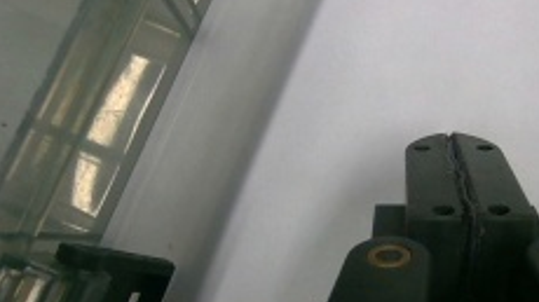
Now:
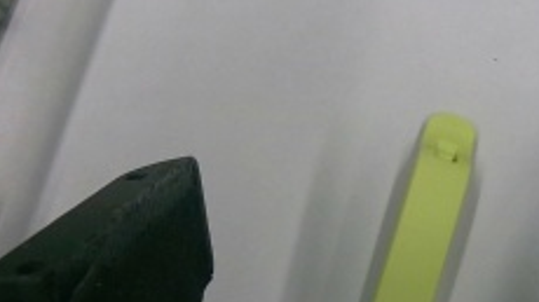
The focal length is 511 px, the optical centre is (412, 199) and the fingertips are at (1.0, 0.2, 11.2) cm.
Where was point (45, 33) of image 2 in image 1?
[233, 53]
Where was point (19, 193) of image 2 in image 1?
[197, 234]
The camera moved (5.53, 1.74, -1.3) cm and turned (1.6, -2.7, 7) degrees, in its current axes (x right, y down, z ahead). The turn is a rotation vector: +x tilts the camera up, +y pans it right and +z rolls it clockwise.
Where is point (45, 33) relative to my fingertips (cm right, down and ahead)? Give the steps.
In image 1: (233, 53)
Lens distortion: small
Corrected for the turn = (233, 53) rotated by (-1.6, 2.7, -7) degrees = (246, 91)
Parallax in x = 246 - 45 = 201 px
Pixels from centre = 246 - 412 = -166 px
Depth = (focal length * move right - pixels from centre * move ahead) / parallax = (511 * 5.53 - (-166) * (-1.3)) / 201 = (2825.83 - 215.8) / 201 = 2610.03 / 201 = 13.0 cm
Right of the camera ~ -9.5 cm
Down from the camera ~ -4.3 cm
From the fingertips = (right, down, depth) - fingertips = (-9.5, -4.3, 13.0) - (1.0, 0.2, 11.2) = (-10.5, -4.5, 1.8) cm
Would the fingertips close on that exact spot? no
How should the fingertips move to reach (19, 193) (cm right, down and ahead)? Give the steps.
In image 1: (197, 234)
Lens distortion: small
Corrected for the turn = (197, 234) rotated by (-1.6, 2.7, -7) degrees = (231, 272)
Parallax in x = 231 - 19 = 212 px
Pixels from centre = 231 - 412 = -181 px
Depth = (focal length * move right - pixels from centre * move ahead) / parallax = (511 * 5.53 - (-181) * (-1.3)) / 212 = (2825.83 - 235.3) / 212 = 2590.53 / 212 = 12.2 cm
Right of the camera = (x - centre x) * depth / focal length = (19 - 412) * 12.2 / 511 = -9.4 cm
Down from the camera = (y - centre y) * depth / focal length = (193 - 199) * 12.2 / 511 = -0.1 cm
From the fingertips = (right, down, depth) - fingertips = (-9.4, -0.1, 12.2) - (1.0, 0.2, 11.2) = (-10.4, -0.3, 1.0) cm
Would the fingertips close on that exact spot? no
